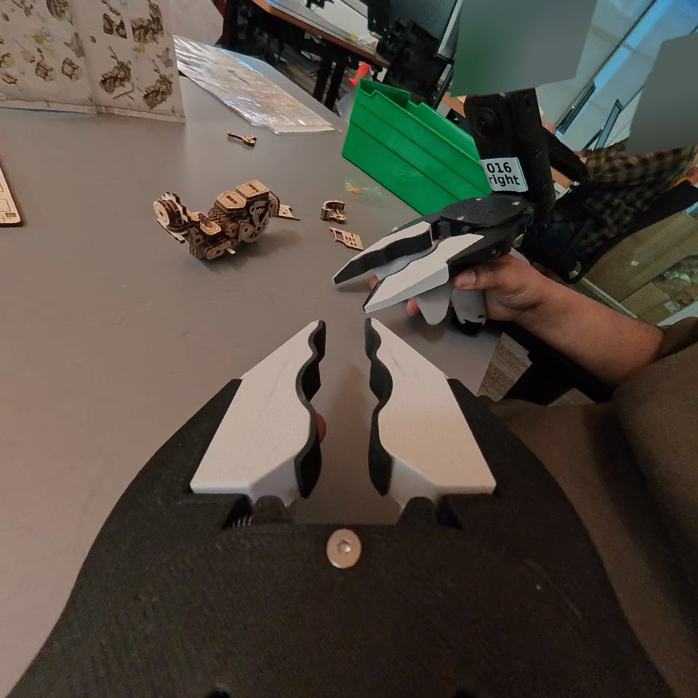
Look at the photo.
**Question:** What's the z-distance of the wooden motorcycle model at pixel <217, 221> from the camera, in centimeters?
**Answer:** Close to 22 centimeters.

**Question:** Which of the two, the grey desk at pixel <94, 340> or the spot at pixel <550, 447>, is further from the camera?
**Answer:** That's the spot at pixel <550, 447>.

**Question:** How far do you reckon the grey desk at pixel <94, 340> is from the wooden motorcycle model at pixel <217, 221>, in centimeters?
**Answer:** Close to 11 centimeters.

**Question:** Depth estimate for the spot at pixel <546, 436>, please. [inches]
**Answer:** About 9 inches from the camera.

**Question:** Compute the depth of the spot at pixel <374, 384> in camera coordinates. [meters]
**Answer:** Its depth is about 0.11 meters.

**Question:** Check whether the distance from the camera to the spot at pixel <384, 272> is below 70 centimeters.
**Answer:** yes

